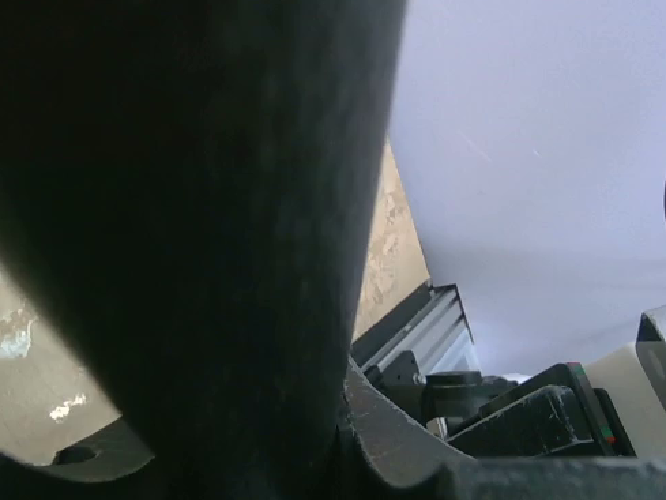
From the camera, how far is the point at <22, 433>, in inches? 11.5
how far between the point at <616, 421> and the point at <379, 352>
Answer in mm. 438
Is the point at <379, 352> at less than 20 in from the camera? No
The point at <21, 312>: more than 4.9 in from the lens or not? Yes
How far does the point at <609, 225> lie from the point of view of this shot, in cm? 68.3
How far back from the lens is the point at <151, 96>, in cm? 3.5
